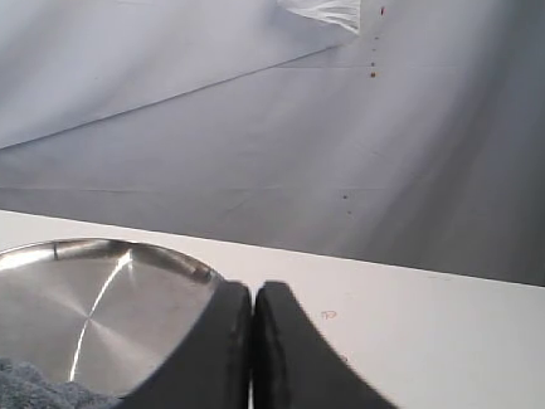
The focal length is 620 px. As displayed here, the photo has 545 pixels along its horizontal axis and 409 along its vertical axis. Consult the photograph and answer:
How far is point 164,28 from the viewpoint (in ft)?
3.811

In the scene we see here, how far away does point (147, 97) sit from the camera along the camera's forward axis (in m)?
1.210

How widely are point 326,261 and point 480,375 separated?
219 mm

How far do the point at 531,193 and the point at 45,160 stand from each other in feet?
3.244

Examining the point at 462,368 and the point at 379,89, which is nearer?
the point at 462,368

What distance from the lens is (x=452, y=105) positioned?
1.225 meters

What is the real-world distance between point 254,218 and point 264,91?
0.272m

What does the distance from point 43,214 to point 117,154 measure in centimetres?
21.6

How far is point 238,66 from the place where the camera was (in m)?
1.190

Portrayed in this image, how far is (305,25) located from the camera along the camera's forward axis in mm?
1163

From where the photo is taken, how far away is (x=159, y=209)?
1.303 meters

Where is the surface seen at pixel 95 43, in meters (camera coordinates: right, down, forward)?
(-0.340, -0.309, 1.169)

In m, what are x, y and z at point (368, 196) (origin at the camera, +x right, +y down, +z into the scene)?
(0.197, -0.016, 1.292)

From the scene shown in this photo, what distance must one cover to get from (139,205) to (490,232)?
0.733 meters

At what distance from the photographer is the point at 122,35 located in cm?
116.4

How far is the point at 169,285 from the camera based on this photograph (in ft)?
1.998

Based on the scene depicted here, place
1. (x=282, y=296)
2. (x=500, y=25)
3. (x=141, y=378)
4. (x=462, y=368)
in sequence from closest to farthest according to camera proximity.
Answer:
(x=282, y=296) < (x=141, y=378) < (x=462, y=368) < (x=500, y=25)

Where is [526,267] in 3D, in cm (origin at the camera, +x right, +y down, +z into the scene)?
(53.1, 13.1, 133.9)

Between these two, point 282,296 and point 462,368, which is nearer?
point 282,296

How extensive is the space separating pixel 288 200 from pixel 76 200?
44.8cm

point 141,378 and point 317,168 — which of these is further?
point 317,168

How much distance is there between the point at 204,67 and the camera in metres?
1.190

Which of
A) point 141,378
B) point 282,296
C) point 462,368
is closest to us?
point 282,296
